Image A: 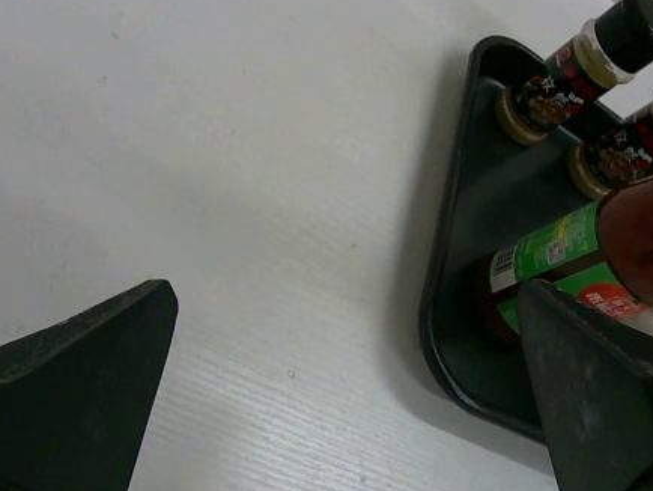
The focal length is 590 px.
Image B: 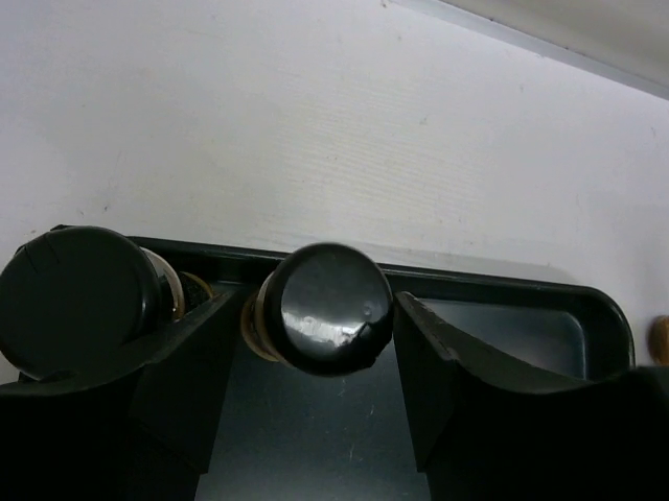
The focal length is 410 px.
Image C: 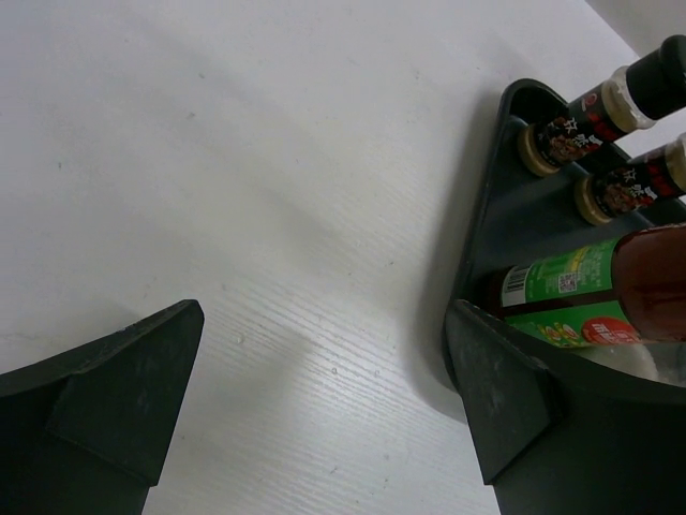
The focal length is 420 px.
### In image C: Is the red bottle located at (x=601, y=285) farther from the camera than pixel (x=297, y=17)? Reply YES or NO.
NO.

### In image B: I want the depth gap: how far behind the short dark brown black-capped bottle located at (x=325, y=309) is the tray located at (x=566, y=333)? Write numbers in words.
Sixteen centimetres.

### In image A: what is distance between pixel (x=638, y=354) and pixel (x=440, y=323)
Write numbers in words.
Nineteen centimetres.

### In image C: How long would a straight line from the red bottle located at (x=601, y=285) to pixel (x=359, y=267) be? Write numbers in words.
Twelve centimetres.

